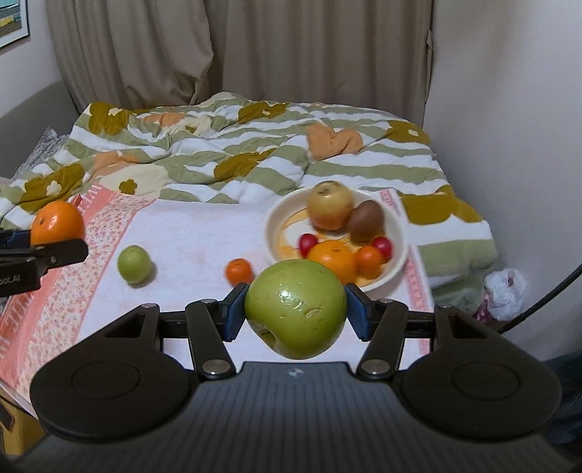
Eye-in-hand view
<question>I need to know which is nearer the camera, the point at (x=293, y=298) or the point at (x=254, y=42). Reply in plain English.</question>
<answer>Of the two, the point at (x=293, y=298) and the point at (x=254, y=42), the one nearest the camera is the point at (x=293, y=298).</answer>
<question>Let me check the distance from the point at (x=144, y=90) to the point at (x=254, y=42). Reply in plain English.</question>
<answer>Straight-line distance, the point at (x=144, y=90) to the point at (x=254, y=42): 657 millimeters.</answer>
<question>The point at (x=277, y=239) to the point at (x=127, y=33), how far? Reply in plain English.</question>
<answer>Straight-line distance, the point at (x=277, y=239) to the point at (x=127, y=33): 1459 millimeters.</answer>
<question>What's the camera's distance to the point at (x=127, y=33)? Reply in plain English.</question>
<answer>From the lens, the point at (x=127, y=33) is about 959 millimeters away.</answer>
